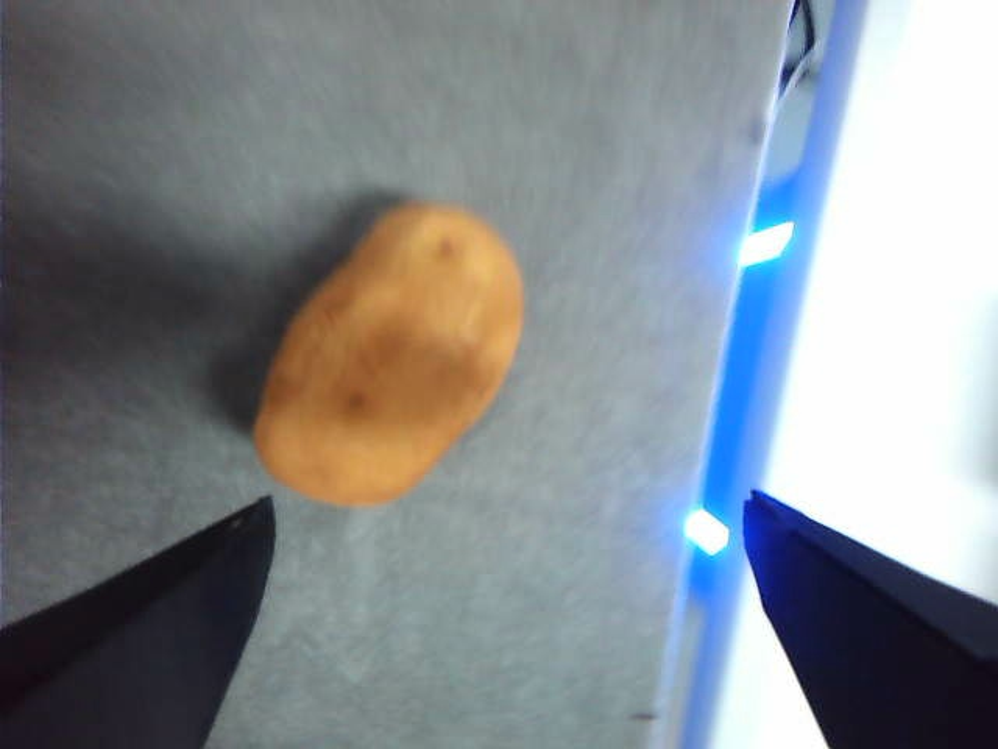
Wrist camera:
- In a straight line, how far is the potato seen at column 393, row 359 from the fingertips, in inches? Number only.
= 3.1
